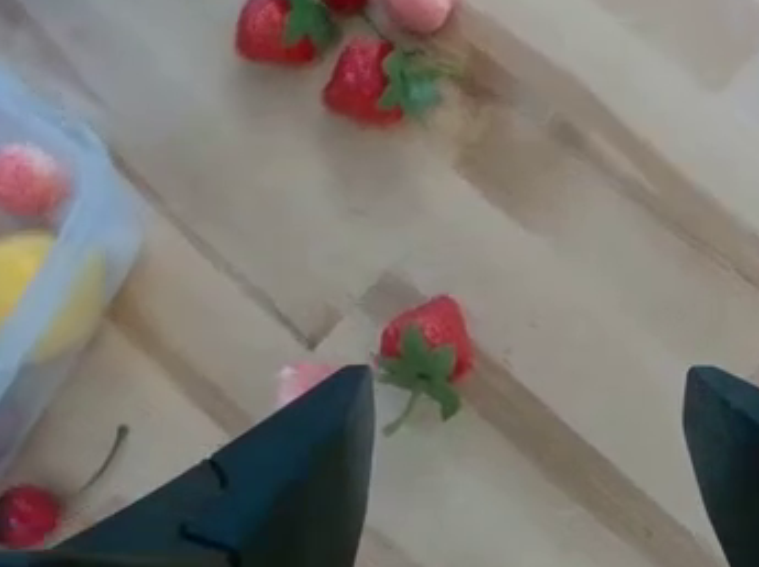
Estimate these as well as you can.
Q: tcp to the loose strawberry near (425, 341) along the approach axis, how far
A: 4.6 in
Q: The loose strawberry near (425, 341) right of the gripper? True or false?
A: false
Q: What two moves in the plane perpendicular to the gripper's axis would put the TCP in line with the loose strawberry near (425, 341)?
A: left 1.1 in / down 1.8 in
